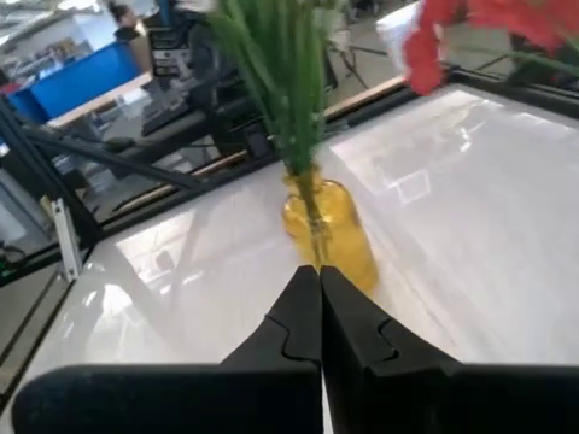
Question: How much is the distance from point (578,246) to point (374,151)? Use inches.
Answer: Close to 13in.

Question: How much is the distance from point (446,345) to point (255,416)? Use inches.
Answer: Close to 11in.

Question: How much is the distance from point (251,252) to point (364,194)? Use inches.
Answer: Close to 6in.

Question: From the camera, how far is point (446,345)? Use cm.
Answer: It's roughly 28cm from the lens.

